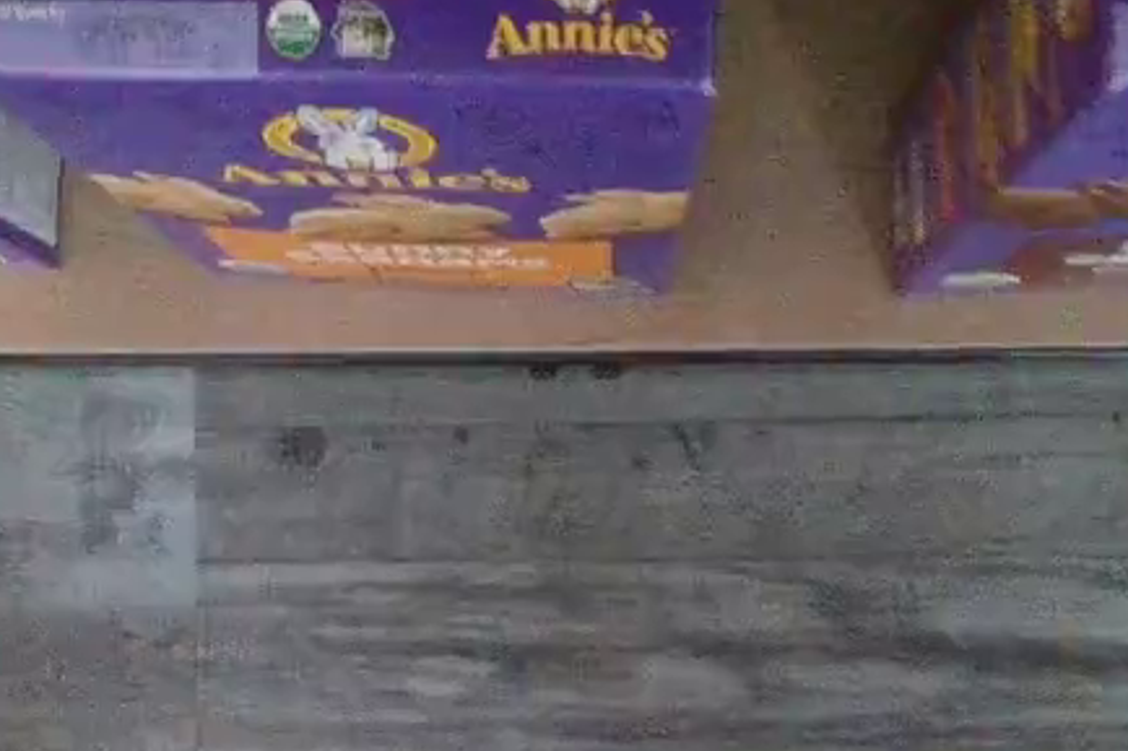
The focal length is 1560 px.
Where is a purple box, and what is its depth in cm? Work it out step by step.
Pixel: (463, 107)
Edges: (11, 109), (708, 109)
Size in pixels = 708 - 11 = 697 px
Actual size ≈ 13.2 cm
Distance = focal length × actual size / size in pixels = 1560 × 13.2 / 697 = 29.5 cm
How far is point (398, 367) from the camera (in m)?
0.550
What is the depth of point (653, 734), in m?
0.542
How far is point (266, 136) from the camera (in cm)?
30.9
